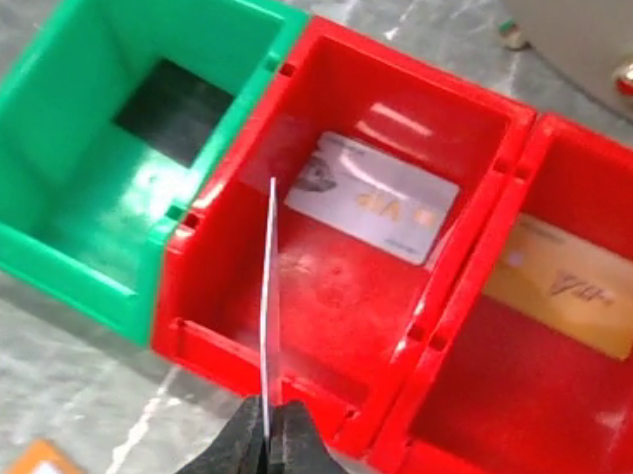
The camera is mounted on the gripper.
longest side of the thin card located at <375, 197>:
85 mm
